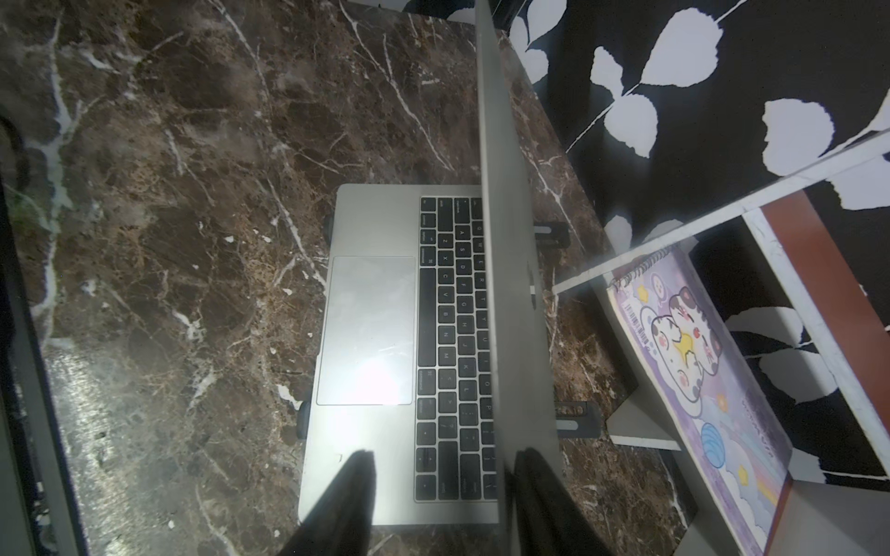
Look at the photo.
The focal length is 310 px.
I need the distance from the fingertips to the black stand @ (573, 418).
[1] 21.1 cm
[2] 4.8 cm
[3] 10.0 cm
[1]
